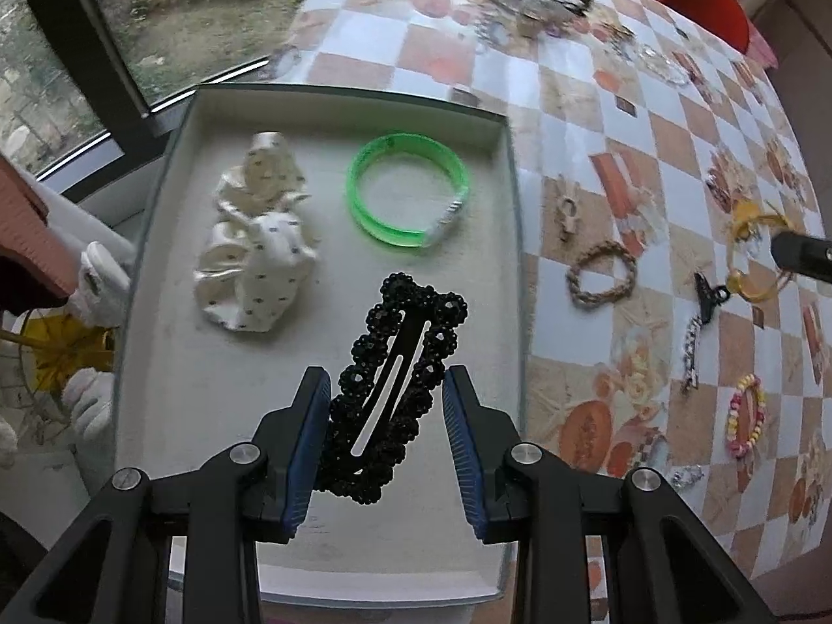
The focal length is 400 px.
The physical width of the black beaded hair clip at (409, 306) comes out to 2.9 cm.
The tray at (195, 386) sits 20.3 cm from the camera.
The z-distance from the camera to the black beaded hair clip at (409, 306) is 12.2 cm.
